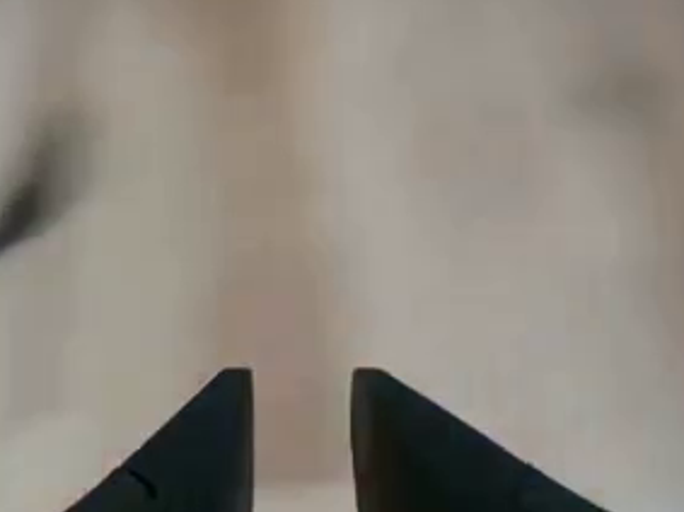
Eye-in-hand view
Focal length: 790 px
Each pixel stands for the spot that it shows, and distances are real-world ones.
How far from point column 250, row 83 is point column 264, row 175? 4.5 centimetres
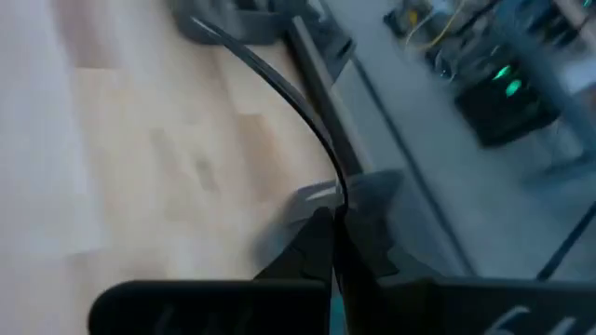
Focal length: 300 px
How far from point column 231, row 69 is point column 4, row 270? 24.9 centimetres
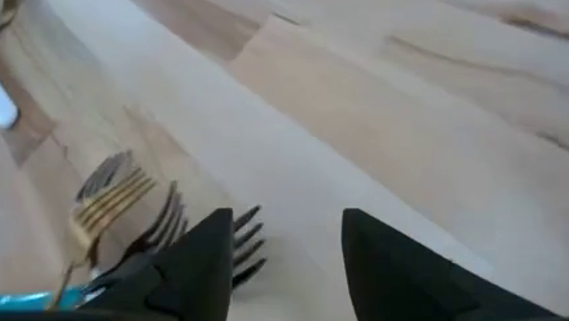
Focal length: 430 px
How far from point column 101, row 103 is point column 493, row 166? 21.1 centimetres
